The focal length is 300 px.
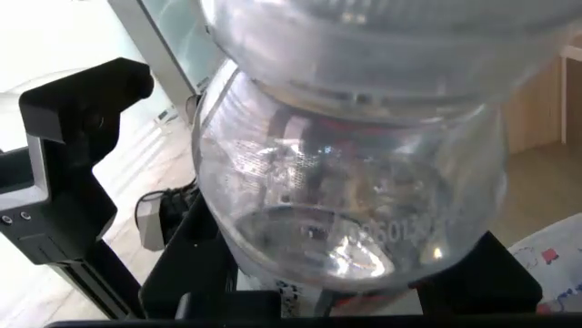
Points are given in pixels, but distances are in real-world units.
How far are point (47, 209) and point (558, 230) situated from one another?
65.6cm

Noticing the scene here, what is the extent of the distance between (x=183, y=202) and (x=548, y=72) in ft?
3.016

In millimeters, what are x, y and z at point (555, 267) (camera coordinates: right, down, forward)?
(418, 164, 458)

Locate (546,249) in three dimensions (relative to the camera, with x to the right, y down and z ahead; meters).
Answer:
(0.402, 0.134, 0.453)

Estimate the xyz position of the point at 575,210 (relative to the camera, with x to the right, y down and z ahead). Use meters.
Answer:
(0.598, 0.098, 0.609)

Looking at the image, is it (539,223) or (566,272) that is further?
(539,223)

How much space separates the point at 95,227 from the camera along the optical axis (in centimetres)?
26.4

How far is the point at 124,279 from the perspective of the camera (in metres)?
0.318

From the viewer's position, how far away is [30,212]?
0.768 feet

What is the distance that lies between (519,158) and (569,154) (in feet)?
0.328

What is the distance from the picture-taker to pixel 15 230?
24.5cm

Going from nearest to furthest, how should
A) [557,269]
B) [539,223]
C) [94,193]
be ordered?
[94,193]
[557,269]
[539,223]

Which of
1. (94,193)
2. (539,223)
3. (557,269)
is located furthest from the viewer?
(539,223)

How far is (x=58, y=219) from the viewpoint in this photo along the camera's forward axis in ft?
0.790

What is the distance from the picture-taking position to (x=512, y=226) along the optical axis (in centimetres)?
64.0

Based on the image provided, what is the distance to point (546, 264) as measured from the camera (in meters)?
0.456

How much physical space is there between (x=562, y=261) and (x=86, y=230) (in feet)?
2.118

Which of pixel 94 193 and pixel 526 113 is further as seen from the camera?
pixel 526 113

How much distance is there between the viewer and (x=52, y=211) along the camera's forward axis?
0.235m

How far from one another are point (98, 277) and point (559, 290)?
0.643 meters

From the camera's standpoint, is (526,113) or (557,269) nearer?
(557,269)

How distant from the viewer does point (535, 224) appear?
621 mm
